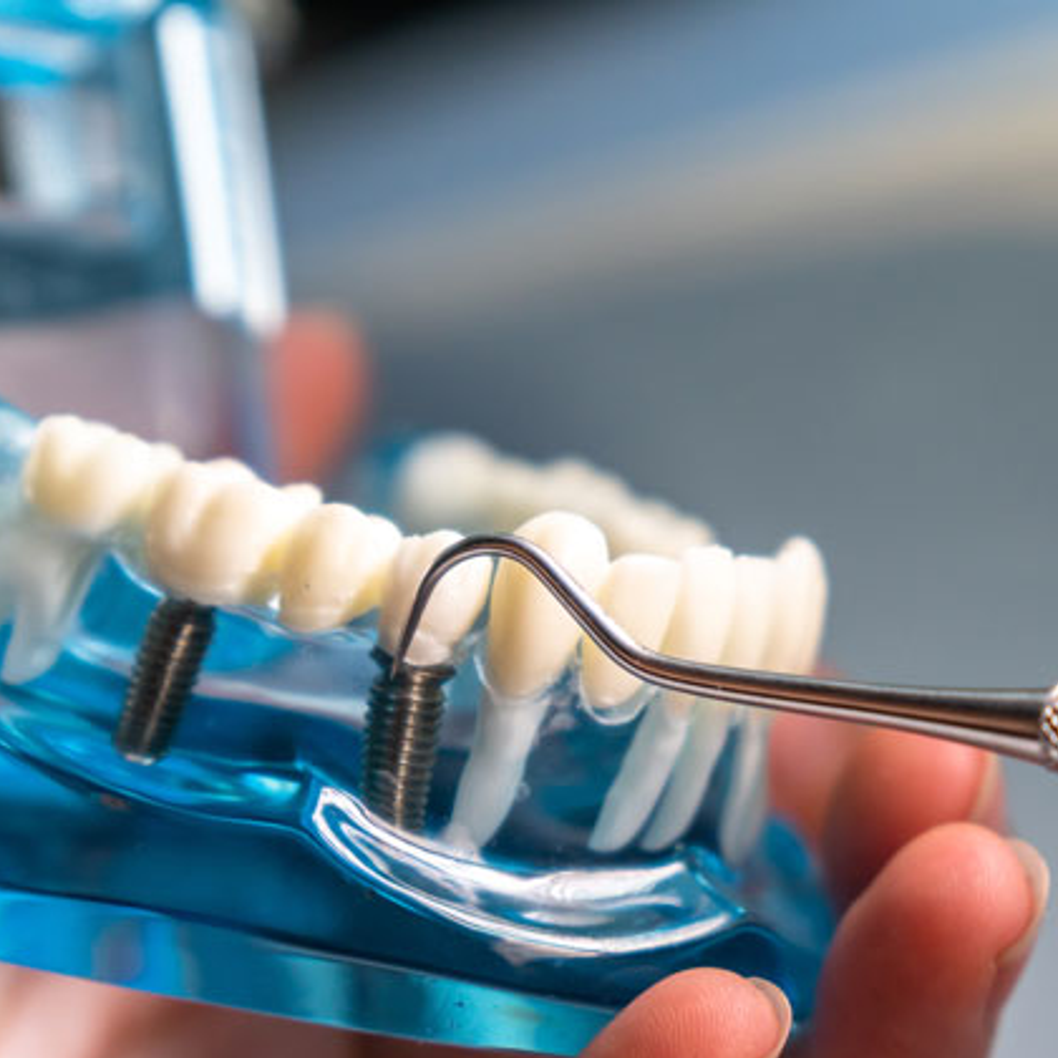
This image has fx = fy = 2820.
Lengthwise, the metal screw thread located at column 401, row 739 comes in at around 0.012 m.
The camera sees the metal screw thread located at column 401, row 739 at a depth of 0.204 m.
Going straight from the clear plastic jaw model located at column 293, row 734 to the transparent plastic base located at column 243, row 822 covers 0.009 m.
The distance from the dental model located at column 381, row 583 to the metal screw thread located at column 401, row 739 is 0.013 m.
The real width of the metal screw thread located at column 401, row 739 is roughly 0.005 m.
